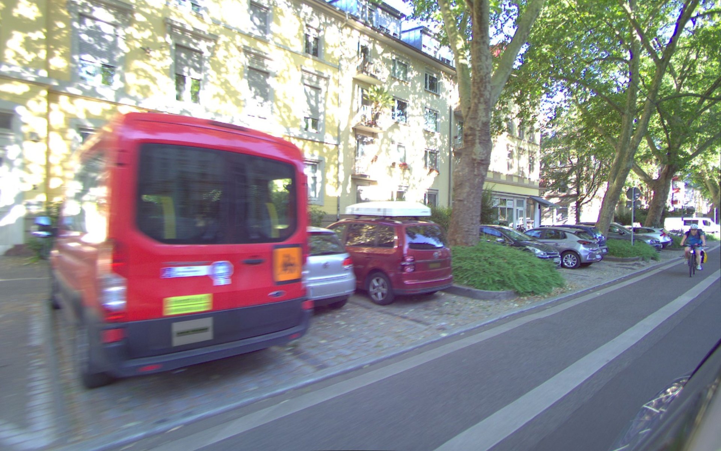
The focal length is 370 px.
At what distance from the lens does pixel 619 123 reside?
72.9 ft

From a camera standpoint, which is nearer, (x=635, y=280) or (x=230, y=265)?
(x=230, y=265)

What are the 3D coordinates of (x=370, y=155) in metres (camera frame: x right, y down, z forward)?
(0.92, -3.83, 22.54)

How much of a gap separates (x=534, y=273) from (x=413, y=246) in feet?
11.6

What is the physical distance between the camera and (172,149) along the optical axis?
10.3ft

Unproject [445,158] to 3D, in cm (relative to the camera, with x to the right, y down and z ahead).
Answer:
(669, -451, 2765)

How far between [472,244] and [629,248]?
11.0 m

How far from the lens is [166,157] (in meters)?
3.06

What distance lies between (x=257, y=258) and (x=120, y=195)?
1251 millimetres

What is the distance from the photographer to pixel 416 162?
83.5 feet

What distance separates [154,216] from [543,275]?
8.72 metres

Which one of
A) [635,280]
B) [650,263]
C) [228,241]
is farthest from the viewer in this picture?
[650,263]

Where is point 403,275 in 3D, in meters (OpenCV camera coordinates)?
(0.88, 0.98, 6.96)

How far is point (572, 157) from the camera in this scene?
45677 mm

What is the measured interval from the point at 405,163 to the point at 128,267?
22.6 meters

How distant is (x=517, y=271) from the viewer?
28.1 feet

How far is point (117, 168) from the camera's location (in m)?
2.91

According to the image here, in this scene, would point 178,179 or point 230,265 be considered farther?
point 230,265

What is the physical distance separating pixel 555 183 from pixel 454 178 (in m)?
39.8

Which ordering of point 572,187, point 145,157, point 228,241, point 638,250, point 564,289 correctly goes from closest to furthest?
point 145,157 < point 228,241 < point 564,289 < point 638,250 < point 572,187

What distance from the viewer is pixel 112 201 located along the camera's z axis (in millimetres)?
2914

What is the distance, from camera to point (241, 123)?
11.8ft

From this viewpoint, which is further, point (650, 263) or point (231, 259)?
point (650, 263)
